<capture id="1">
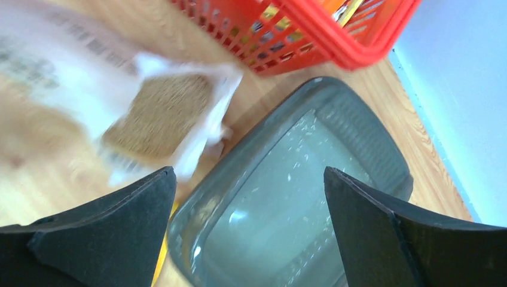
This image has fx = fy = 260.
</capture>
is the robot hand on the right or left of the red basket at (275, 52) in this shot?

left

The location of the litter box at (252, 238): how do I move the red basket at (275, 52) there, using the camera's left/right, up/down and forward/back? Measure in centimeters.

2.5 cm left, then 25.8 cm down, then 12.6 cm forward

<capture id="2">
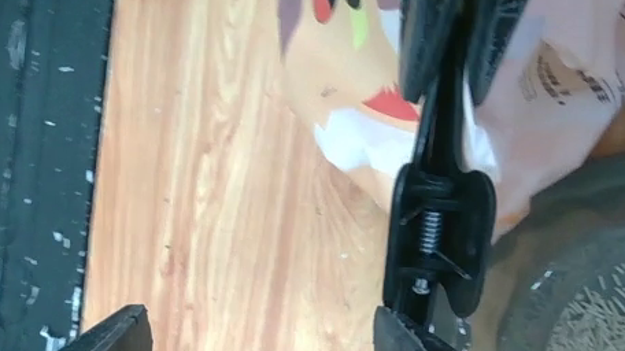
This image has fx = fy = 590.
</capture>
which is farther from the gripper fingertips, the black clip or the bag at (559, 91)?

the bag

